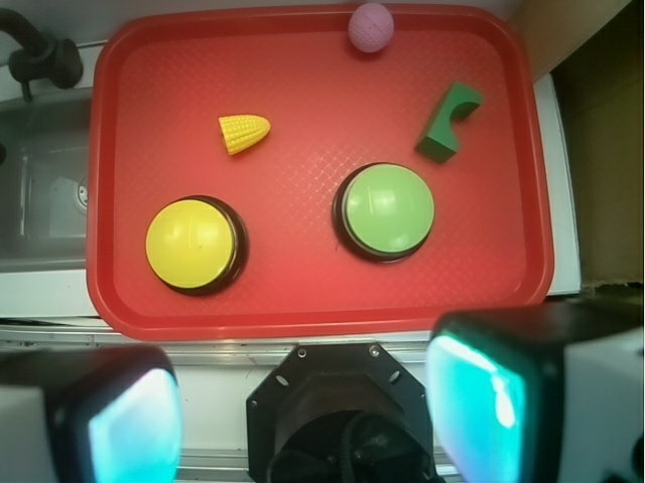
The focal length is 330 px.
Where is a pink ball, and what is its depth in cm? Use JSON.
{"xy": [370, 26], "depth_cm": 28.9}
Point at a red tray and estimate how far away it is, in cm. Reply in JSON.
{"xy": [112, 292], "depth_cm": 29.9}
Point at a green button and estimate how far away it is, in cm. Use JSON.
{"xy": [385, 211], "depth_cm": 27.9}
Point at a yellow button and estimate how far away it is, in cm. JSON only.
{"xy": [194, 245], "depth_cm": 26.6}
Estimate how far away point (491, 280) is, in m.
0.310
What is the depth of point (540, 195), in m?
0.305
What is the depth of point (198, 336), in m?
0.288
